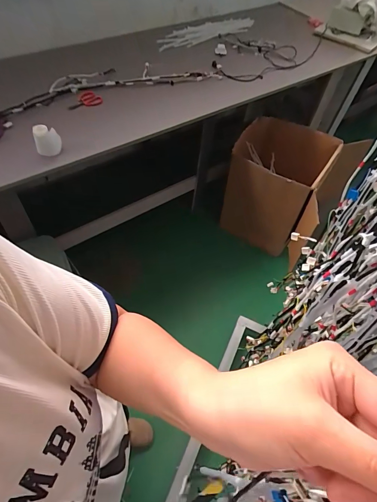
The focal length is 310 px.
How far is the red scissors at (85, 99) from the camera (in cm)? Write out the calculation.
Edges: (68, 106), (102, 101)
Real size across the line of sight ~ 14.5 cm
Size in the image = sqrt((102 - 68)**2 + (106 - 101)**2) = 34 px
Depth = focal length * real size / size in the image = 310 * 14.5 / 34 = 132.2 cm
